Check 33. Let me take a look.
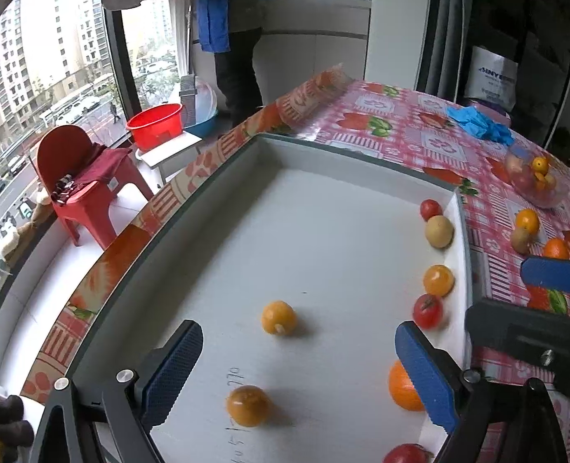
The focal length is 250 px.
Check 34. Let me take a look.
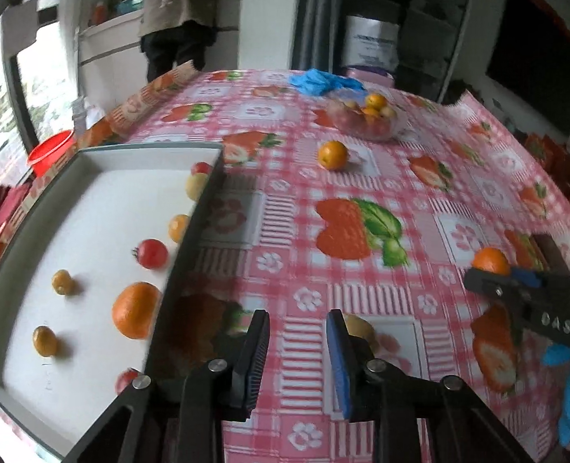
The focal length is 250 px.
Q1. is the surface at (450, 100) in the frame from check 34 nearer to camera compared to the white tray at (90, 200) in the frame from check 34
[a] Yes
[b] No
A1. b

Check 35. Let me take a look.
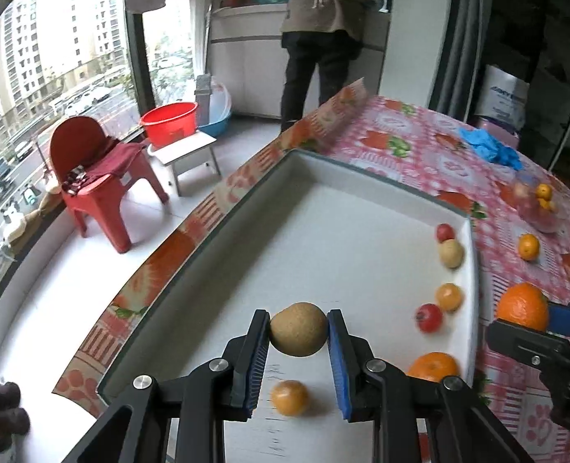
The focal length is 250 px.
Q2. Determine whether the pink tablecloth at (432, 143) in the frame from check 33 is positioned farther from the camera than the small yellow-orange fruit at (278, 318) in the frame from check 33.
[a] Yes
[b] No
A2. a

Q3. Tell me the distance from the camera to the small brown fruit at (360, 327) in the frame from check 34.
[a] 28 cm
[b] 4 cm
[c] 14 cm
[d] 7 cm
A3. c

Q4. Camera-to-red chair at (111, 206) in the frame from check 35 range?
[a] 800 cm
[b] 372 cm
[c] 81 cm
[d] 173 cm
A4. c

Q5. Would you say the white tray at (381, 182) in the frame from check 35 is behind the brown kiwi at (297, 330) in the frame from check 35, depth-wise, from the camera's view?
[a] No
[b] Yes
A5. b

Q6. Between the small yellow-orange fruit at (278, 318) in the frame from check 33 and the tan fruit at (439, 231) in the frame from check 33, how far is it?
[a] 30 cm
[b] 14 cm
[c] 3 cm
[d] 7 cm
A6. b

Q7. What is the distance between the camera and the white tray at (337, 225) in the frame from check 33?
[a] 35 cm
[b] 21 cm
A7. b

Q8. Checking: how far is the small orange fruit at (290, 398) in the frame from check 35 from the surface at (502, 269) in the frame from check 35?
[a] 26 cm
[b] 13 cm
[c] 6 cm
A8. a

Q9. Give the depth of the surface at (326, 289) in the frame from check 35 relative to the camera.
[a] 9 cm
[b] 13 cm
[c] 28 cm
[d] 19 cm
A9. d

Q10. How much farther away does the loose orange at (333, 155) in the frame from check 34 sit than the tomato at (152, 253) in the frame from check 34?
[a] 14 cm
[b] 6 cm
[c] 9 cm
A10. c

